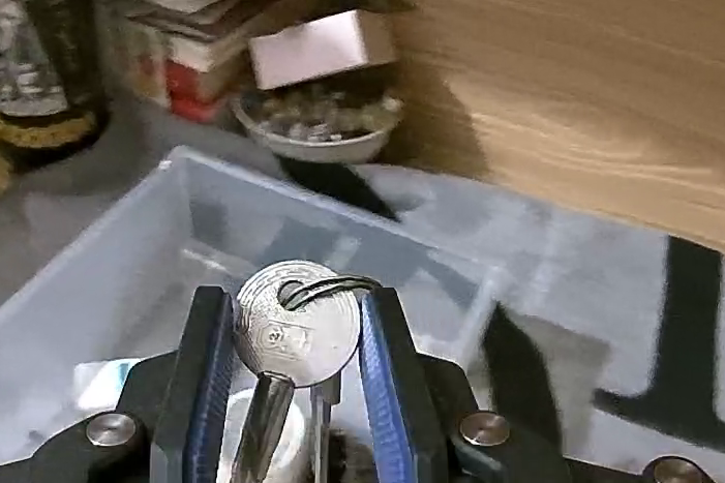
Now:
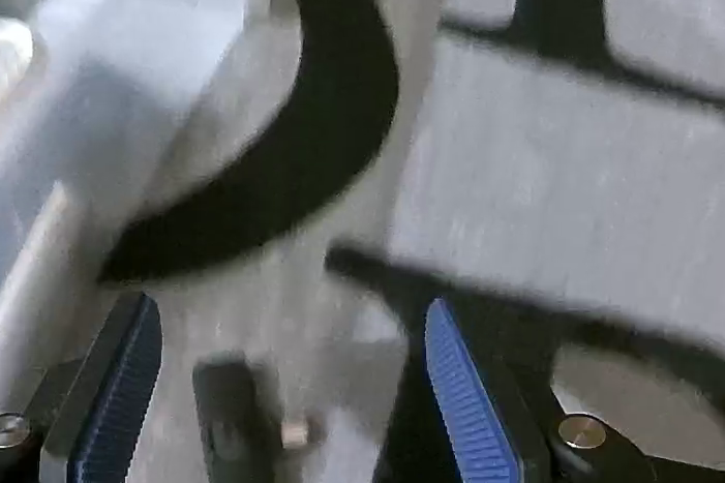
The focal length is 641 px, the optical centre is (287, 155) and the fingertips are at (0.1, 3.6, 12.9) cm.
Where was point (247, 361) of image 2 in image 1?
out of view
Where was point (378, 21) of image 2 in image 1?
[547, 390]
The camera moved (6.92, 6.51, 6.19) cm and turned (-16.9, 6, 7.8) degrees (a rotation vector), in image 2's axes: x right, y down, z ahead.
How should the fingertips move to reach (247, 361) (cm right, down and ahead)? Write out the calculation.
Same point in image 1: out of view, so can't triangulate
Estimated depth ≈ 16.2 cm
Right of the camera ≈ -1.1 cm
Down from the camera ≈ 5.4 cm
Offset = (right, down, depth) − fingertips = (-1.1, 5.4, 16.2) − (0.1, 3.6, 12.9) = (-1.2, 1.8, 3.3) cm
Is that point where the fingertips would close? no
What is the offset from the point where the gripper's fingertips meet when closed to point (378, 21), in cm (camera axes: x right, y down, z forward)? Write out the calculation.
Same point in image 1: (547, 390)
Lens distortion: too large to triangulate
Estimated depth ≈ 24.7 cm
Right of the camera ≈ 3.6 cm
Down from the camera ≈ -5.3 cm
Offset = (right, down, depth) − fingertips = (3.6, -5.3, 24.7) − (0.1, 3.6, 12.9) = (3.5, -8.9, 11.8) cm
Is that point where the fingertips would close? no
